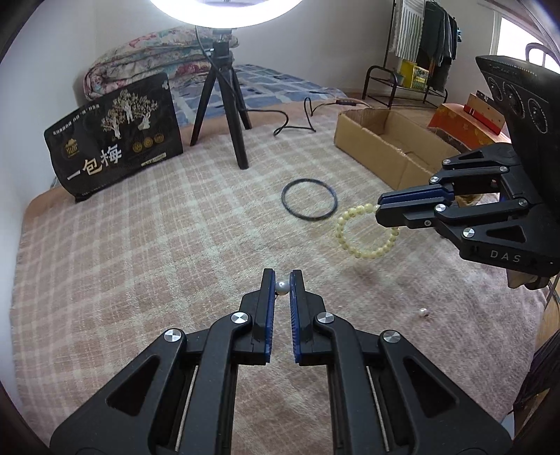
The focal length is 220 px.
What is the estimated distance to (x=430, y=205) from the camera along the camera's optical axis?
0.386 feet

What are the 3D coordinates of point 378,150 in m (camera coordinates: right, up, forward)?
(0.145, 0.103, 0.282)

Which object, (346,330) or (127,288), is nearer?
(346,330)

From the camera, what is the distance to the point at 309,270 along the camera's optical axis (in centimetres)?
20.4

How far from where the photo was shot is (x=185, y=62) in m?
0.726

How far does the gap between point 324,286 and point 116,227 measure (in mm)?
264

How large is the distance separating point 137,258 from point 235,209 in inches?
5.19

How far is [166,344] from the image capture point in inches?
2.34

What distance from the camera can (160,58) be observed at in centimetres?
64.0

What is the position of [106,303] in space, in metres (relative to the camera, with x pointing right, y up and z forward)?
(-0.180, -0.086, 0.157)

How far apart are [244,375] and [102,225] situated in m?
0.262

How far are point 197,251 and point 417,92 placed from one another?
324.5 cm

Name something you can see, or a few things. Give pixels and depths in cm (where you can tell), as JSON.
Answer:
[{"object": "black tripod", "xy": [231, 114], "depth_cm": 28.8}, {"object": "yellow bead bracelet", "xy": [364, 233]}, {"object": "black snack bag", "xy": [116, 137], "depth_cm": 24.9}, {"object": "small pearl earring", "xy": [282, 287], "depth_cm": 11.6}, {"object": "dark bangle", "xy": [310, 198]}, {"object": "plaid blanket", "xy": [147, 245], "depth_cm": 21.2}]

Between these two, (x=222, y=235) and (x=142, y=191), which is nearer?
(x=222, y=235)

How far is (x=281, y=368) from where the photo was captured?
0.468ft

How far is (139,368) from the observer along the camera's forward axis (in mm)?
47

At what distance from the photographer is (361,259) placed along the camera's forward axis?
21.2 centimetres

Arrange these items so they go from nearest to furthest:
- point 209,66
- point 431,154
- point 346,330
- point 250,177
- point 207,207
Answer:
point 346,330 → point 207,207 → point 250,177 → point 431,154 → point 209,66
